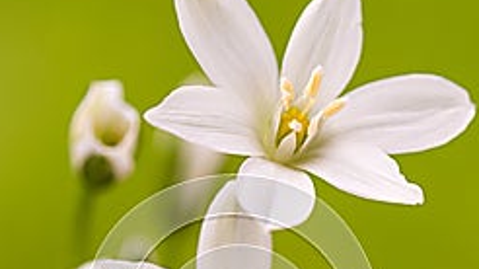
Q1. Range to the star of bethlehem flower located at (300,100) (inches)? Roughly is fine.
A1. Around 10 inches.

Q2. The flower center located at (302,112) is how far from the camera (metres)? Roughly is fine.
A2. Around 0.25 metres.

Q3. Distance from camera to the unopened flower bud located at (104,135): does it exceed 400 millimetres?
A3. No.

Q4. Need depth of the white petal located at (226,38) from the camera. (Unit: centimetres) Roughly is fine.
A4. Around 24 centimetres.

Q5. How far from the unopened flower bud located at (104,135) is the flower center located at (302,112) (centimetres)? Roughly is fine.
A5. Around 3 centimetres.

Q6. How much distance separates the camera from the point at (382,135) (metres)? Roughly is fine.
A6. Around 0.25 metres.

